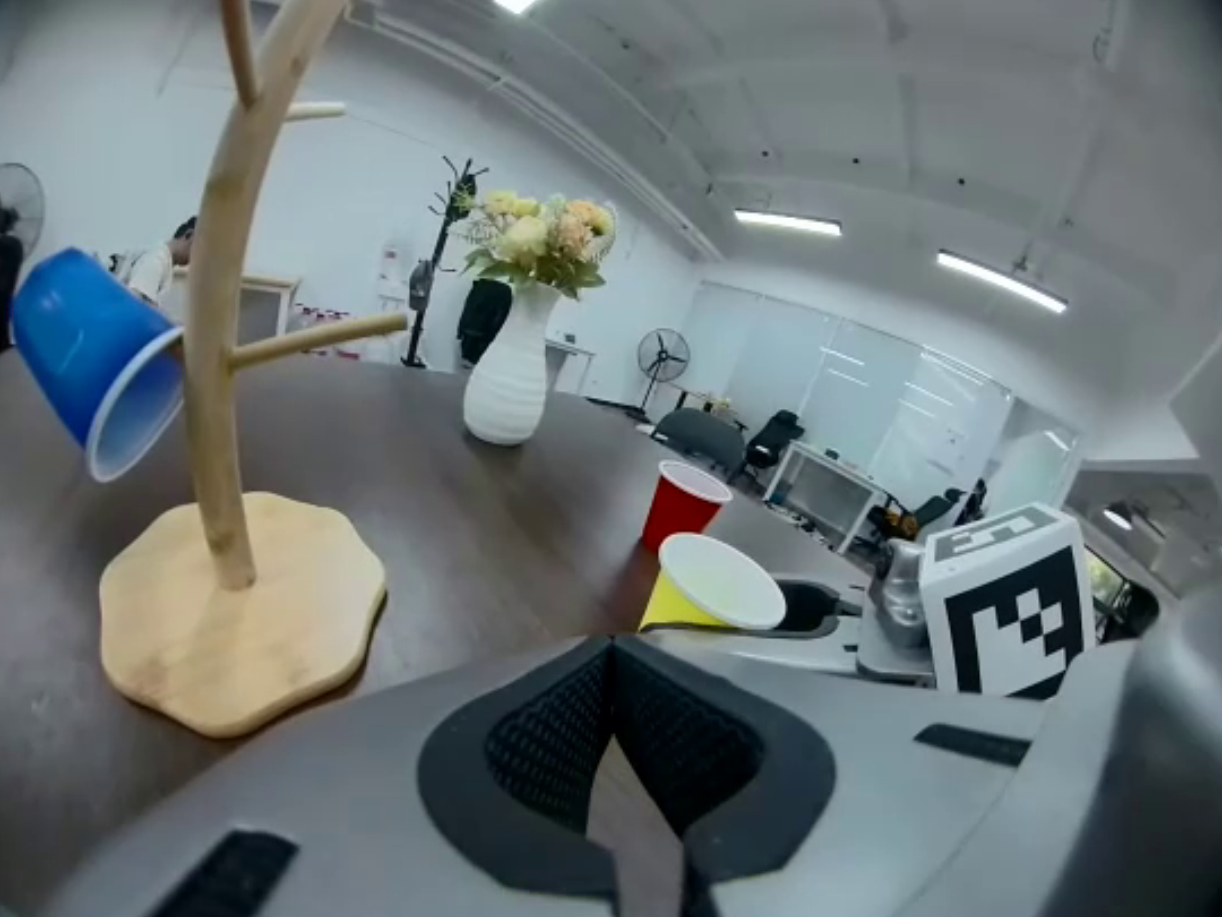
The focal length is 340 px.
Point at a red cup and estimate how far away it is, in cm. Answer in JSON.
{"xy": [689, 496], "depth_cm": 28.3}
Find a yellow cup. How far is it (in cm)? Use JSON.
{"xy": [709, 585], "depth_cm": 16.3}
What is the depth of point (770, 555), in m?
0.41
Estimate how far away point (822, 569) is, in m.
0.42
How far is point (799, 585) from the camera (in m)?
0.18
